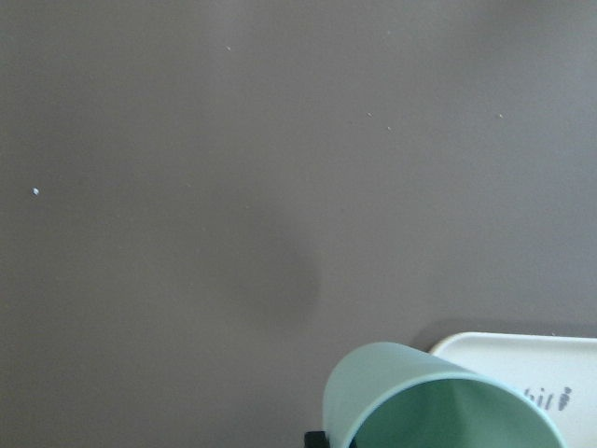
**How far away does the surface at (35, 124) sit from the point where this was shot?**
28.1 cm.

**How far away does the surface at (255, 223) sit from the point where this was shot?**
29.2 cm.

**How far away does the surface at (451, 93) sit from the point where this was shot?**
31.9 cm.

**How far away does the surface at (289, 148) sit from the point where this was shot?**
30.0 cm.

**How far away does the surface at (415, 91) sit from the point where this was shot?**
31.6 cm.

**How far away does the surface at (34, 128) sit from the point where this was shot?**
28.1 cm.

